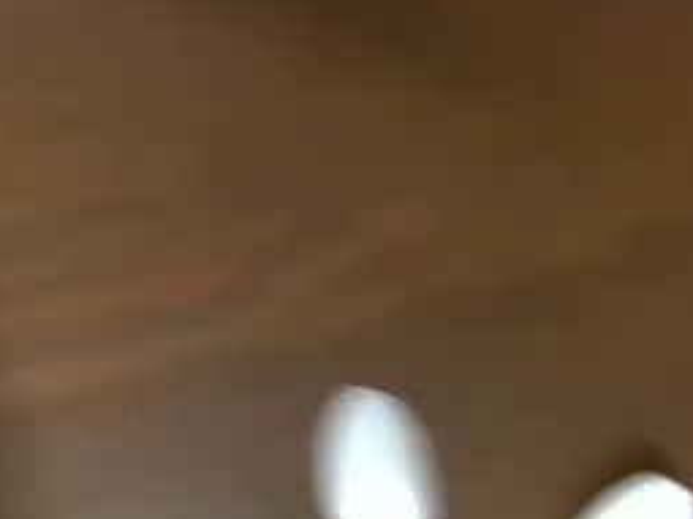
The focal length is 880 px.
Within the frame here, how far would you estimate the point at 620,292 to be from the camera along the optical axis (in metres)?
0.36

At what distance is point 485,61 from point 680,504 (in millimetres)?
183

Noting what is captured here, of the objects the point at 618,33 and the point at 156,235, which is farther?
the point at 618,33

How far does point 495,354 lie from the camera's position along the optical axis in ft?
1.15

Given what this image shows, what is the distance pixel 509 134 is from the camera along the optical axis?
14.28 inches

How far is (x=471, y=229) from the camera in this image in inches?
14.03

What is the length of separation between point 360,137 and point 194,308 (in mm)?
94

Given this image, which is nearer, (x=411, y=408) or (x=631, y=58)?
(x=411, y=408)

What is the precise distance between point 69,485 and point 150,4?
0.20m

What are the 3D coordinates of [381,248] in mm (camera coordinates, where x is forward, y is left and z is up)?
(353, -12, 4)

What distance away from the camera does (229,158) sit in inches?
13.95

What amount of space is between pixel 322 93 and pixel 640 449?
0.601 ft

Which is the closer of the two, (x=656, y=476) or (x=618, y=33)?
(x=656, y=476)

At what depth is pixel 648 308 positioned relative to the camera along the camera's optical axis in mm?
357

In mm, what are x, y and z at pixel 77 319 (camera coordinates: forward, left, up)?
(342, 108, -24)

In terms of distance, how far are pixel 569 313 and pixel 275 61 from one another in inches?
5.96

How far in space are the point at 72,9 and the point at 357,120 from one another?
126 mm

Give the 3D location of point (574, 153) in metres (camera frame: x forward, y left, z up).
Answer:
(0.363, -0.086, 0.040)

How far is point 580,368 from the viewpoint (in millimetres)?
352

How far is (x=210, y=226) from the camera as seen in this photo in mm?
350

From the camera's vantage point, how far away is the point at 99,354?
341 millimetres
